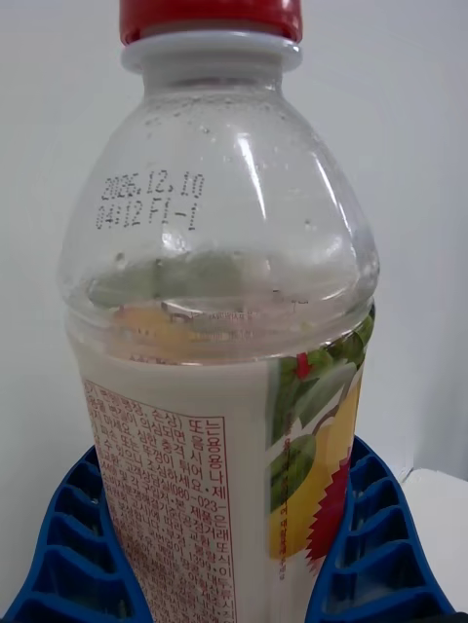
(1) I'm trying to figure out if the spot at pixel x=24, y=469 or the spot at pixel x=452, y=509 is closer to the camera. Which?
Solution: the spot at pixel x=24, y=469
(2) What depth does the camera see the spot at pixel x=392, y=290 at?
Solution: 49.5 cm
(3) Camera-to-spot at pixel x=432, y=330 range?
Solution: 61.0 cm
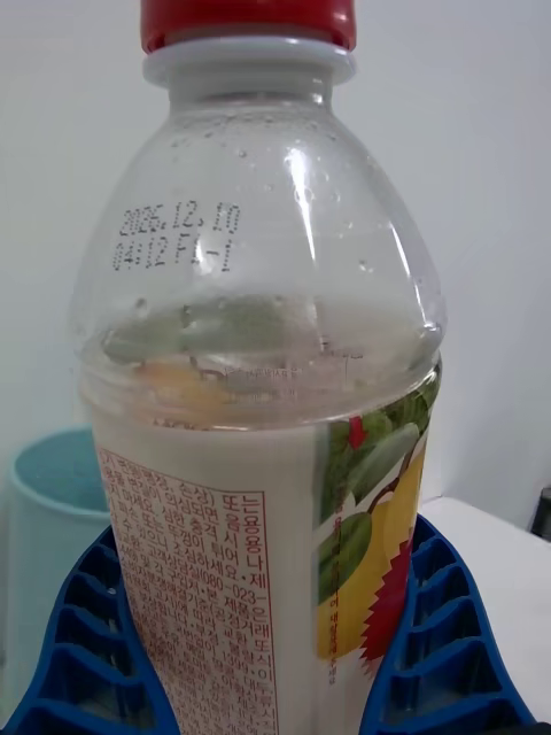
(4) I'm trying to figure out if the spot at pixel x=444, y=152 or the spot at pixel x=459, y=263 is closer to the camera. Which?
Solution: the spot at pixel x=444, y=152
(5) What depth does the camera see the spot at pixel x=459, y=144 at?
Solution: 61.7 cm
(6) Camera-to-spot at pixel x=16, y=670 range?
Solution: 30.2 cm
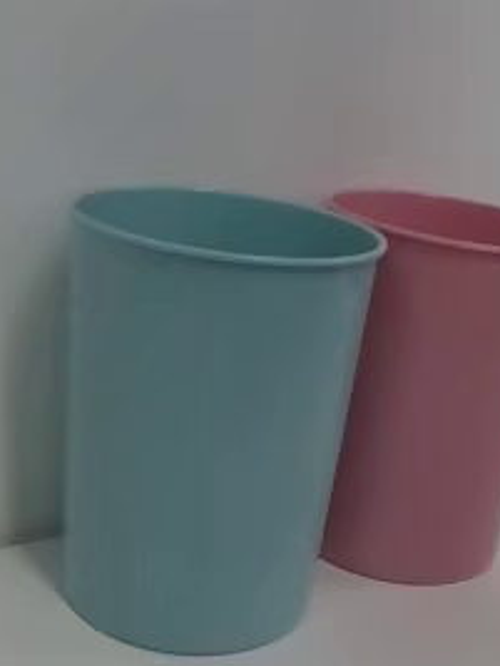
(7) I'm trying to figure out if the spot at pixel x=237, y=118 or the spot at pixel x=319, y=336 is closer to the camera. Which?
Solution: the spot at pixel x=319, y=336
(8) What depth does the camera see the spot at pixel x=21, y=388 at?
Solution: 57.8 cm
(9) Camera-to-spot at pixel x=399, y=617 range?
Solution: 57.6 cm
